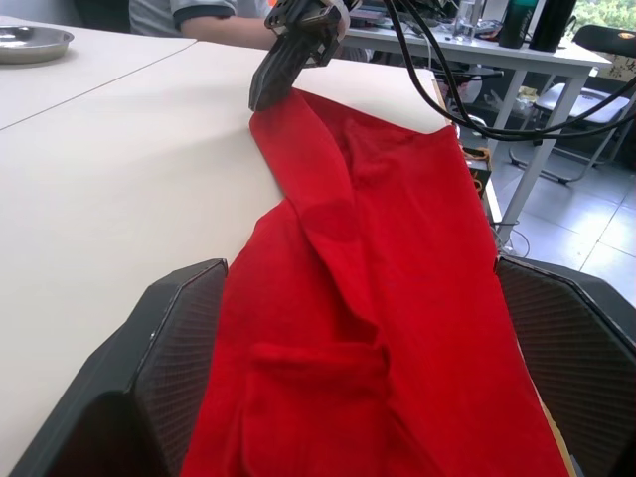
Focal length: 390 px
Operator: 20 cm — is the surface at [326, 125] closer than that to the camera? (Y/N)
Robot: N.
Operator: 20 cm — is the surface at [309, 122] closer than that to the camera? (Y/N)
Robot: N.
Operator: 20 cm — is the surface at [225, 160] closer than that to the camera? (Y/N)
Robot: N.
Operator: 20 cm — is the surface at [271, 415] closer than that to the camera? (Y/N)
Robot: Y.
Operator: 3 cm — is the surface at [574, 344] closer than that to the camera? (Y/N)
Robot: N.
